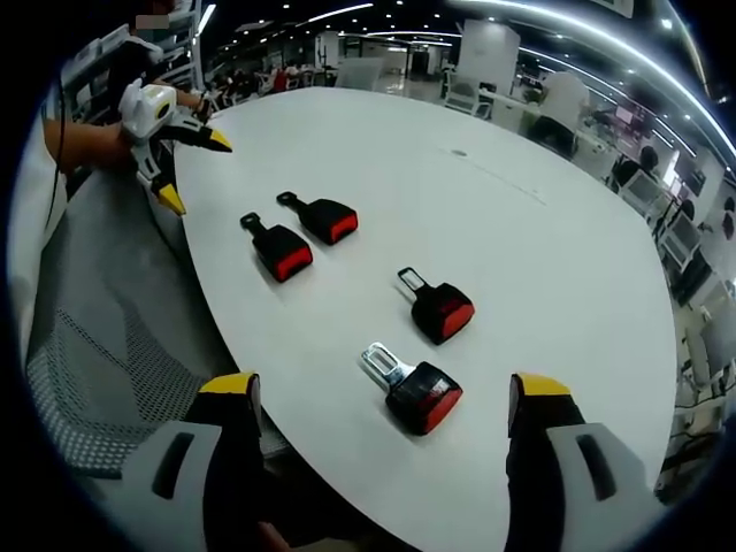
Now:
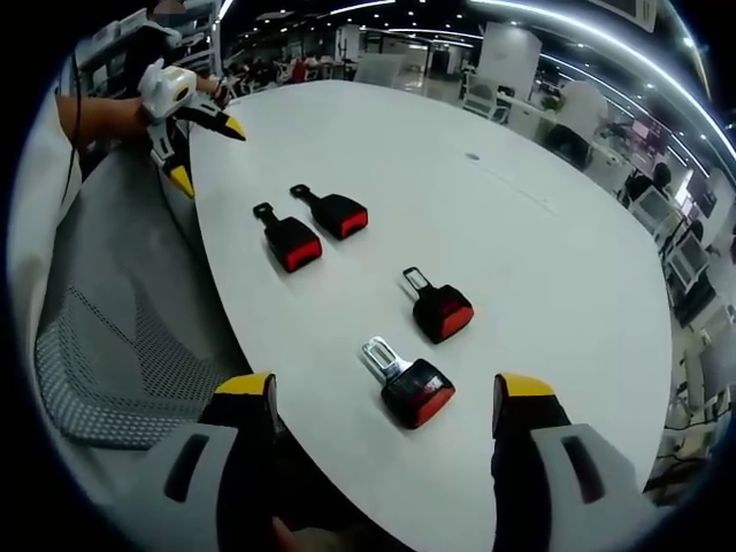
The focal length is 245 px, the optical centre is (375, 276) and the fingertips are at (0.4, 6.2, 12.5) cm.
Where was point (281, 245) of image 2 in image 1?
[270, 254]
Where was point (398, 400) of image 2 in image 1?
[403, 407]
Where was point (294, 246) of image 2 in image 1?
[284, 255]
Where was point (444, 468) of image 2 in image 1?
[457, 472]
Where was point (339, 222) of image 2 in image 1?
[329, 227]
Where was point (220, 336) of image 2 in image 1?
[214, 352]
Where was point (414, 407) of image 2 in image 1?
[421, 413]
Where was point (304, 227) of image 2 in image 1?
[292, 234]
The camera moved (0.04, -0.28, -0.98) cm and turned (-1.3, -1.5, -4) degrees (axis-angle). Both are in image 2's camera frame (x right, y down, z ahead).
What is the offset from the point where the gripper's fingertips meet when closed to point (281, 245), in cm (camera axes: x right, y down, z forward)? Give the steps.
Same point in image 1: (270, 254)
Lens distortion: small
Corrected for the turn = (270, 254) rotated by (1.3, 1.5, 4) degrees = (279, 242)
Parallax in y = 242 - 245 = -3 px, too small to triangulate
Depth ≈ 27.7 cm
Right of the camera ≈ -11.3 cm
Down from the camera ≈ -3.7 cm
From the fingertips = (right, down, depth) - fingertips = (-11.3, -3.7, 27.7) - (0.4, 6.2, 12.5) = (-11.7, -9.9, 15.2) cm
Between the fingers? no
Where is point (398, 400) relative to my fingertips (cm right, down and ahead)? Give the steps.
Same point in image 1: (403, 407)
Lens distortion: too large to triangulate
Depth ≈ 18.6 cm
Right of the camera ≈ 1.9 cm
Down from the camera ≈ 10.4 cm
From the fingertips = (right, down, depth) - fingertips = (1.9, 10.4, 18.6) - (0.4, 6.2, 12.5) = (1.5, 4.2, 6.1) cm
Between the fingers? no
